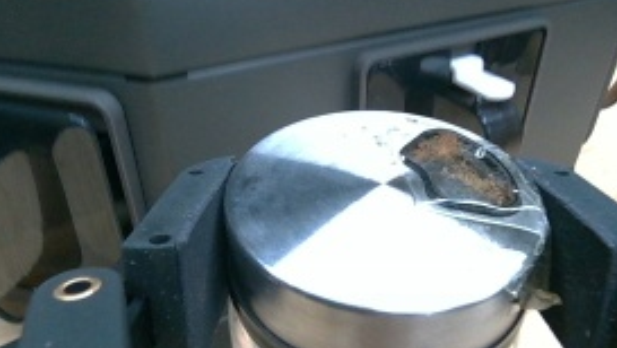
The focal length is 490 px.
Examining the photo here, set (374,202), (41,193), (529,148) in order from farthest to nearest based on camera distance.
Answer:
(529,148) > (41,193) > (374,202)

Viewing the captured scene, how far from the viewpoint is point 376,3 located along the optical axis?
4.28 inches

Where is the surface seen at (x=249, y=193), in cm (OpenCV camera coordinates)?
(-1.0, 0.3, 8.2)

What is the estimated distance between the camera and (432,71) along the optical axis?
4.86 inches

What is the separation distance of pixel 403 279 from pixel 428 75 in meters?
0.071

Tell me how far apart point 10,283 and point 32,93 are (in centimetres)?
4.7

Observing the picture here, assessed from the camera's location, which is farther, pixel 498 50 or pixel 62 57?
pixel 498 50

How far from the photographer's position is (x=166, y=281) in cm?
7.0

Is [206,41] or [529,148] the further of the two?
[529,148]

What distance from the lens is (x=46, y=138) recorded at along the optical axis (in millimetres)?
100

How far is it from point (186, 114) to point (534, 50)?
10.5cm

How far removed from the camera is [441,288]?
6.6 cm

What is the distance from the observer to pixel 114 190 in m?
0.103

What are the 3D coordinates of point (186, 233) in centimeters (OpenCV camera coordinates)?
(-1.8, 0.9, 7.1)

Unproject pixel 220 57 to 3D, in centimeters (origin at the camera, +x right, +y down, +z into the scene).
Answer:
(-1.7, -2.3, 9.6)

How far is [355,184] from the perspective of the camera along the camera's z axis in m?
0.082

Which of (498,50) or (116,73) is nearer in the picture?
(116,73)

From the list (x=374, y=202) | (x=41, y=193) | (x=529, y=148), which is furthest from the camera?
(x=529, y=148)

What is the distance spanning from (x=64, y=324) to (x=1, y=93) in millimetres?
61

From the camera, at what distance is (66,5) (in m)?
0.088

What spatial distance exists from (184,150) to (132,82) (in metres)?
0.016

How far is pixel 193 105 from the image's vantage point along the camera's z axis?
0.098m

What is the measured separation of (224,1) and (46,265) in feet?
0.246
